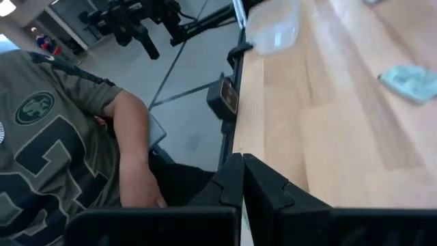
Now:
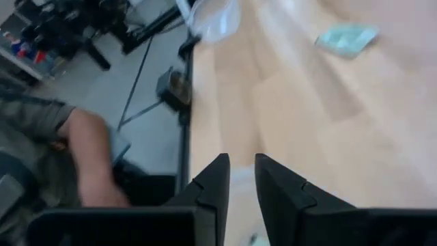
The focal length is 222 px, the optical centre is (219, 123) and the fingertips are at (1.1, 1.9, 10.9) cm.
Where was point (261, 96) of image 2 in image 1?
[310, 122]
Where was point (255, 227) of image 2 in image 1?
out of view
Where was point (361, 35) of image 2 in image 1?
[430, 84]
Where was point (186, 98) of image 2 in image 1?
[234, 108]
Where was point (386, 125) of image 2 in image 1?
out of view
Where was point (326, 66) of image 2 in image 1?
[386, 106]
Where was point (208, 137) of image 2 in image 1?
[251, 150]
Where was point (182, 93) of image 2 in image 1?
[231, 103]
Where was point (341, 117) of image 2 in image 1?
[395, 165]
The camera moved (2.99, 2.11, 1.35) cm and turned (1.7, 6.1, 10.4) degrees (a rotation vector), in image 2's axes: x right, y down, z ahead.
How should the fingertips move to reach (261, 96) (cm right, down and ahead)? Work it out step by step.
In image 1: (310, 122)
Lens distortion: small
Without the rotation = (310, 122) rotated by (-1.7, -6.1, -10.4) degrees = (283, 115)
Disparity in x = 283 - 261 = 22 px
Pixels from centre = 283 - 219 = 64 px
Depth = (focal length * move right - pixels from centre * move ahead) / disparity = (222 * 2.99 - 64 * 1.35) / 22 = (663.78 - 86.4) / 22 = 577.38 / 22 = 26.2 cm
Right of the camera = (x - centre x) * depth / focal length = (261 - 219) * 26.2 / 222 = 5.0 cm
Down from the camera = (y - centre y) * depth / focal length = (96 - 123) * 26.2 / 222 = -3.2 cm
From the fingertips = (right, down, depth) - fingertips = (5.0, -3.2, 26.2) - (1.1, 1.9, 10.9) = (3.9, -5.1, 15.3) cm
Between the fingers? no
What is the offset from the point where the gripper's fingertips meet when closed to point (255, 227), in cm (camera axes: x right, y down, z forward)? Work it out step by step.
In image 1: out of view, so can't triangulate
Estimated depth: about 17.5 cm
Right of the camera = (x - centre x) * depth / focal length = (255 - 219) * 17.5 / 222 = 2.8 cm
Down from the camera = (y - centre y) * depth / focal length = (227 - 123) * 17.5 / 222 = 8.2 cm
From the fingertips = (right, down, depth) - fingertips = (2.8, 8.2, 17.5) - (1.1, 1.9, 10.9) = (1.7, 6.3, 6.6) cm
Between the fingers? no
